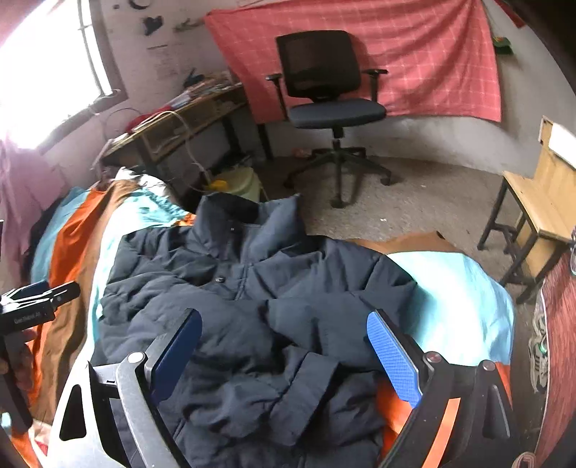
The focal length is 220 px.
Which of these two is further from the camera: the surface at x=279, y=372, the surface at x=221, y=157?
I think the surface at x=221, y=157.

Q: distance between the surface at x=279, y=372 and the surface at x=441, y=350?
They're about 20.7cm apart.

What depth does the camera see the surface at x=424, y=116 at?
The depth is 106.6cm.

Find the distance between the surface at x=328, y=82 and the camera.
About 100.0cm from the camera.

How much farther away does the surface at x=245, y=81 sit than the surface at x=441, y=350?
Looks like 96.0cm.

What is the distance between the surface at x=221, y=157 and the surface at x=183, y=161, measured point to point?
Estimated: 42.1cm.

